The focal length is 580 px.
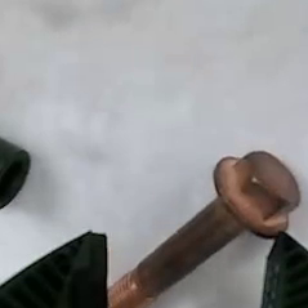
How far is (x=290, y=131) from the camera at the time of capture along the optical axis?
0.13m

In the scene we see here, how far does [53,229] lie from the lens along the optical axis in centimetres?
16.5

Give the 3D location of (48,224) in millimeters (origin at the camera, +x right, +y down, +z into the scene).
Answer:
(-30, 20, 166)

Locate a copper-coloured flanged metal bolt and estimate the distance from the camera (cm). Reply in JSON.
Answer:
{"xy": [199, 235], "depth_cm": 13.8}

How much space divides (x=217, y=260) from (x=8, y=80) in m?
0.07

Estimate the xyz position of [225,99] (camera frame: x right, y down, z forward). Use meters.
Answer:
(0.017, -0.012, 0.136)

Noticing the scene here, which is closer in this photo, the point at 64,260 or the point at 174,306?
the point at 64,260

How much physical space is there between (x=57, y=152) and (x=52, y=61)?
0.97 inches

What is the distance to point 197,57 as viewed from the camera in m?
0.14

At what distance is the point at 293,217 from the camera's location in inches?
5.43

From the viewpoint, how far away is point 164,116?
0.467 ft

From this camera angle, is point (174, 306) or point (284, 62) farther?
point (174, 306)

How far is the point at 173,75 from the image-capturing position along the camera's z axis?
0.14 m

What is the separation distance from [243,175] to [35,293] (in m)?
0.05

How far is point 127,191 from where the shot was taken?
0.15 metres

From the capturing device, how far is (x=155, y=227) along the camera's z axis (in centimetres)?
15.3

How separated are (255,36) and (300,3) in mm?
11
